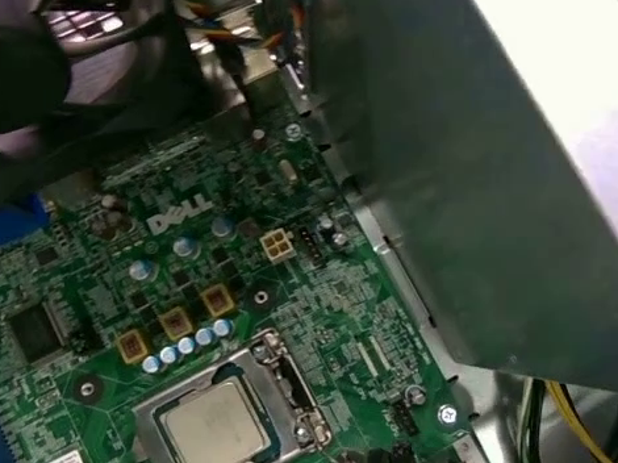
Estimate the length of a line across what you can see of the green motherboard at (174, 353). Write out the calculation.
True size ≈ 16.0 cm
Edges: (1, 429), (382, 263)
Size in pixels = √((382 − 1)² + (429 − 263)²) = 416 px
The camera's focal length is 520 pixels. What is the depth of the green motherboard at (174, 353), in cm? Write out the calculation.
Depth = focal length × true size / size in pixels = 520 × 16.0 / 416 = 20.0 cm
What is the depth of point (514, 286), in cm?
11.8
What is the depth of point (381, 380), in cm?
20.7
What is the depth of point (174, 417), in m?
0.194
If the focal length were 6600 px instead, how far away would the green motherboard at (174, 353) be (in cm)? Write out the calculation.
Depth = focal length × true size / size in pixels = 6600 × 16.0 / 416 = 253.8 cm
